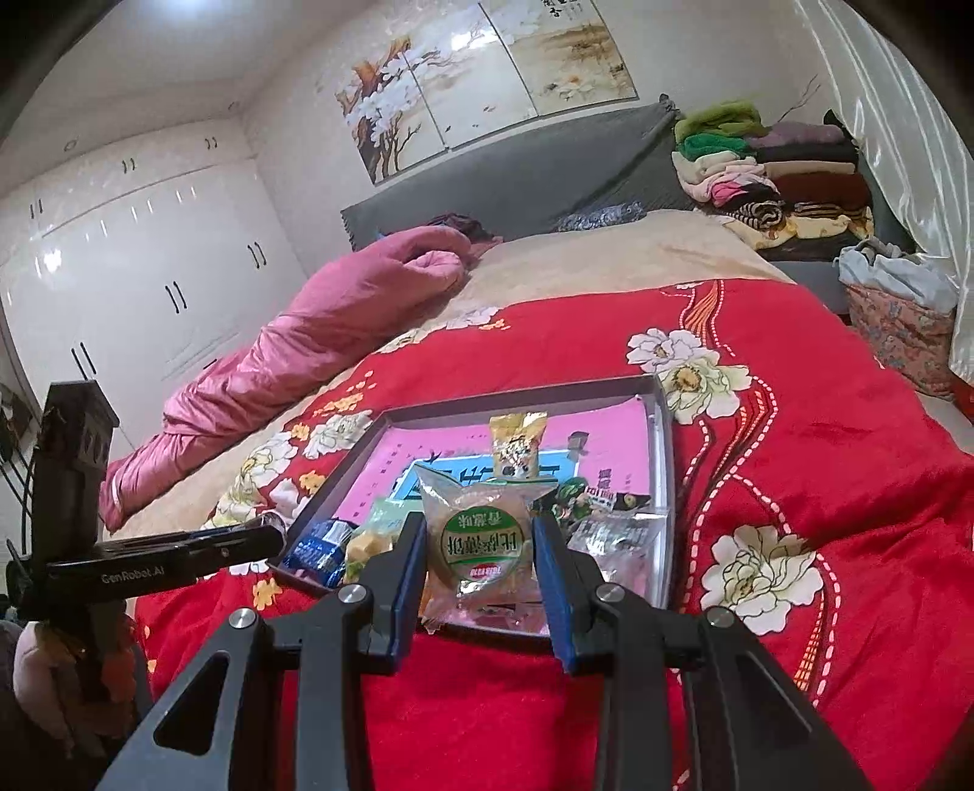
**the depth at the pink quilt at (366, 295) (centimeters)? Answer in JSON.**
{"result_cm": 81.0}

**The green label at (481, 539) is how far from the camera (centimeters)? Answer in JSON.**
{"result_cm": 10.4}

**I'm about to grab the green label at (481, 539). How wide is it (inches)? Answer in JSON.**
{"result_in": 0.9}

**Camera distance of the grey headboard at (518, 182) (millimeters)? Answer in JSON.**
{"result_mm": 1724}

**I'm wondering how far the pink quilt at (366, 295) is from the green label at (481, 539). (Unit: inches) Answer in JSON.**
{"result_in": 32.6}

